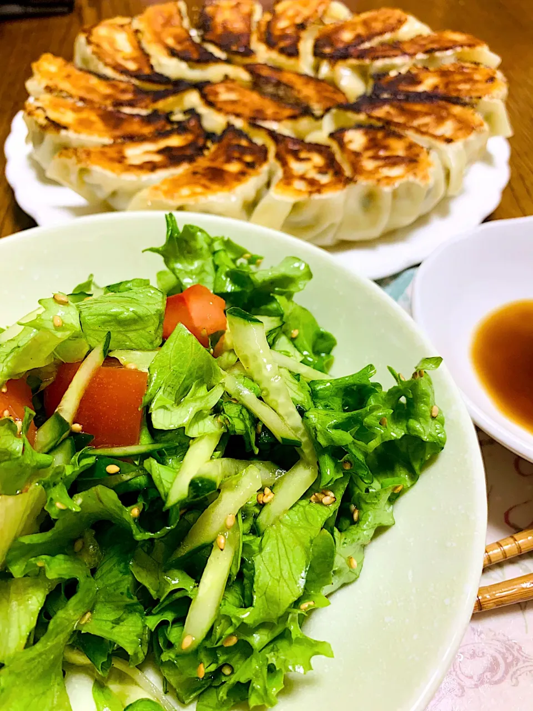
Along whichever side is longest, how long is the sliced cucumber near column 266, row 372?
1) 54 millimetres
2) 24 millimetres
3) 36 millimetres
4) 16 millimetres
1
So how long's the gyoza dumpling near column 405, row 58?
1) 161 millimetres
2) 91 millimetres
2
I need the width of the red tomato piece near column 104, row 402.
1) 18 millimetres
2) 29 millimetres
2
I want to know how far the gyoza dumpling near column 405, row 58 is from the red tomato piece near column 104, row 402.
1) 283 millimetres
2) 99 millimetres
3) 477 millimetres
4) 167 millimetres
1
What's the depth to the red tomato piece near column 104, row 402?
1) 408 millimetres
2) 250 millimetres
2
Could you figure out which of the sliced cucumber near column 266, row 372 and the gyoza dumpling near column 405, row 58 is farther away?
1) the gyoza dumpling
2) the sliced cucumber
1
